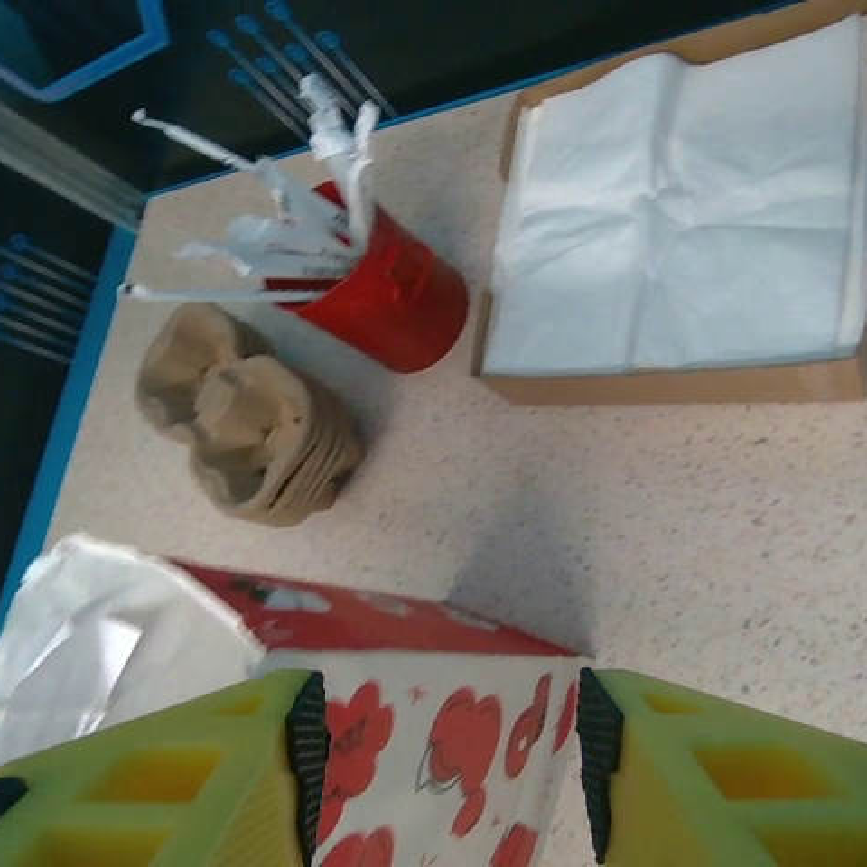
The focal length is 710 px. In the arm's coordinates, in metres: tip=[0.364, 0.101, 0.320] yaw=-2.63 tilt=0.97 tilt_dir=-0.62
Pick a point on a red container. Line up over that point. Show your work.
Red container: at (398, 307)
Where the gripper would land: (793, 712)
Error right in the picture ≈ -0.180 m
Error up in the picture ≈ 0.247 m
Picture right, in the arm's axes = (cos(yaw), sin(yaw)) = (cos(-2.63), sin(-2.63)) = (-0.872, -0.490)
Picture up, in the arm's axes = (-sin(yaw), cos(yaw)) = (0.490, -0.872)
Move = error right × picture right + error up × picture up = -0.180 × (-0.872, -0.490) + 0.247 × (0.490, -0.872) = (0.278, -0.127) m
Target = tip + move = (0.364, 0.101) + (0.278, -0.127) = (0.642, -0.026) m
Length of the move = √(0.278² + (-0.127)²) = 0.306 m
Lined up before moving (within 0.02 m)? 0.306 ≥ 0.02, so no
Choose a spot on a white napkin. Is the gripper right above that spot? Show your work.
White napkin: at (683, 208)
Where the gripper would land: (793, 712)
Error right in the picture ≈ -0.003 m
Error up in the picture ≈ 0.267 m
Picture right, in the arm's axes = (cos(yaw), sin(yaw)) = (cos(-2.63), sin(-2.63)) = (-0.872, -0.490)
Picture up, in the arm's axes = (-sin(yaw), cos(yaw)) = (0.490, -0.872)
Move = error right × picture right + error up × picture up = -0.003 × (-0.872, -0.490) + 0.267 × (0.490, -0.872) = (0.133, -0.231) m
Target = tip + move = (0.364, 0.101) + (0.133, -0.231) = (0.497, -0.130) m
Length of the move = √(0.133² + (-0.231)²) = 0.267 m
Lined up (within 0.02 m)? 0.267 ≥ 0.02, so no
